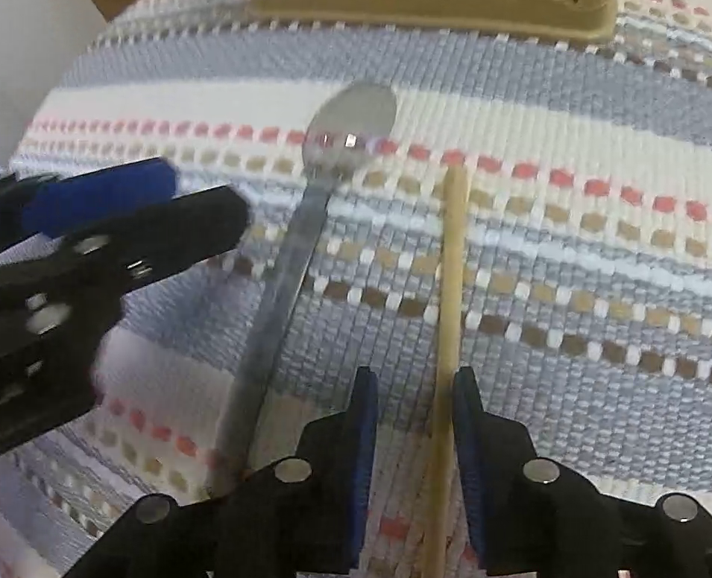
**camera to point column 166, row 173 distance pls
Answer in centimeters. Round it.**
15cm.

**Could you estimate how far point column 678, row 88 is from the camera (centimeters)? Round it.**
14cm.

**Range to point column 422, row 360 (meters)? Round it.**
0.14m.

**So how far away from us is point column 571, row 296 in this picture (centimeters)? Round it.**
13cm.

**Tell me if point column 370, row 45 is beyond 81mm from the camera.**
Yes.

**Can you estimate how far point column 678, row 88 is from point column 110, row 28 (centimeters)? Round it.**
36cm.

